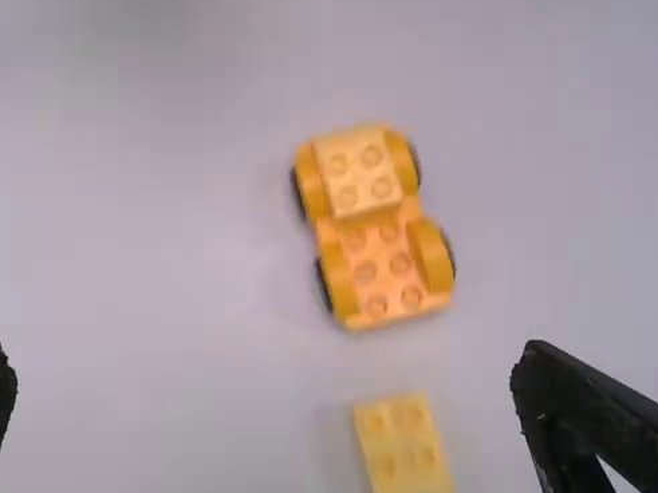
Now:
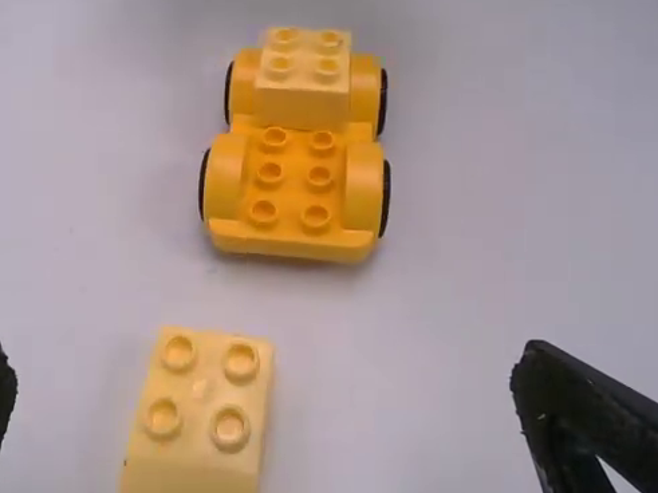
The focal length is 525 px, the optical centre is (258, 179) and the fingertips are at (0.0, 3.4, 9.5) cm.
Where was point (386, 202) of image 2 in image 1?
[452, 261]
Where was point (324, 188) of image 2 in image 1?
[407, 267]
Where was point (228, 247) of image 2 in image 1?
[358, 331]
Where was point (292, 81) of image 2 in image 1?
[360, 202]
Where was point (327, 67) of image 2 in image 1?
[380, 182]
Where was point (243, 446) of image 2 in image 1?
[435, 468]
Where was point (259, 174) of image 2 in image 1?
[361, 273]
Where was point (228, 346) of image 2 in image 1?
[403, 411]
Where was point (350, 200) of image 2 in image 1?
[429, 272]
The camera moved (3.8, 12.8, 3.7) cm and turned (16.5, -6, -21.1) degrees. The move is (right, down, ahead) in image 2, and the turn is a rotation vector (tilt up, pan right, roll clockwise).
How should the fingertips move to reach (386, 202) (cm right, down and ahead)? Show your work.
In image 1: (452, 261)
Lens distortion: small
Corrected for the turn = (452, 261) rotated by (-16.5, 6, 21.1) degrees = (463, 523)
Shift in y = 523 − 202 = 321 px
Pixels from centre = 523 − 179 = 344 px
Depth = (focal length × move down − pixels from centre × move ahead) / shift = (525 × 12.8 − 344 × 3.7) / 321 = (6720 − 1272.8) / 321 = 5447.2 / 321 = 17.0 cm
Right of the camera = (x − centre x) × depth / focal length = (386 − 258) × 17.0 / 525 = 4.1 cm
Down from the camera = (y − centre y) × depth / focal length = (202 − 179) × 17.0 / 525 = 0.7 cm
Offset = (right, down, depth) − fingertips = (4.1, 0.7, 17.0) − (0.0, 3.4, 9.5) = (4.1, -2.7, 7.5) cm
Is that point where the fingertips would close? no
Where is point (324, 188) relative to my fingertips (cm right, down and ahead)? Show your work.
In image 1: (407, 267)
Lens distortion: small
Corrected for the turn = (407, 267) rotated by (-16.5, 6, 21.1) degrees = (409, 507)
Shift in y = 507 − 188 = 319 px
Pixels from centre = 507 − 179 = 328 px
Depth = (focal length × move down − pixels from centre × move ahead) / shift = (525 × 12.8 − 328 × 3.7) / 319 = (6720 − 1213.6) / 319 = 5506.4 / 319 = 17.3 cm
Right of the camera = (x − centre x) × depth / focal length = (324 − 258) × 17.3 / 525 = 2.2 cm
Down from the camera = (y − centre y) × depth / focal length = (188 − 179) × 17.3 / 525 = 0.3 cm
Offset = (right, down, depth) − fingertips = (2.2, 0.3, 17.3) − (0.0, 3.4, 9.5) = (2.2, -3.1, 7.8) cm
Is that point where the fingertips would close? no
